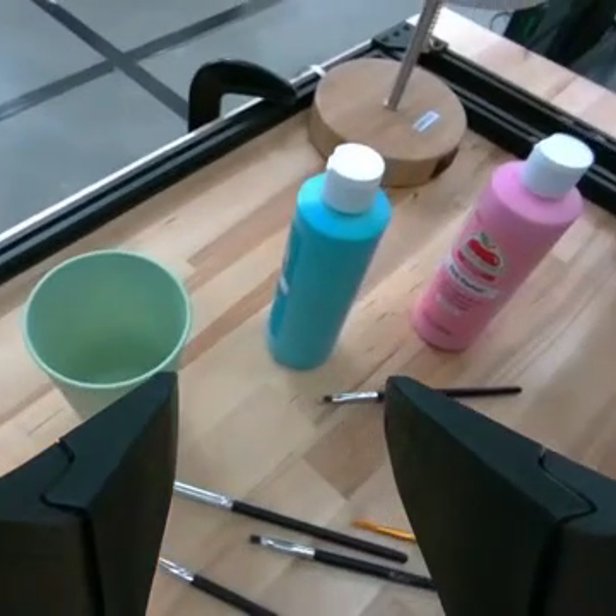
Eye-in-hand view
To aim at the tall pink bottle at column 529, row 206, where should the TCP go, across and up or down? [millimetres]
149 mm right, then 8 mm up
To aim at the white cap at column 560, row 159, where should the TCP go, across and up or down? [millimetres]
156 mm right, then 33 mm up
In this wrist-cam shot, is the green cup on the left or the right side of the fingers?
left
Ignoring left-right and up-down, how far ahead of the fingers along the approach axis is the tall pink bottle? [millimetres]
roughly 201 mm
In the direction the gripper is pointing, how far off is the green cup? [millimetres]
roughly 204 mm
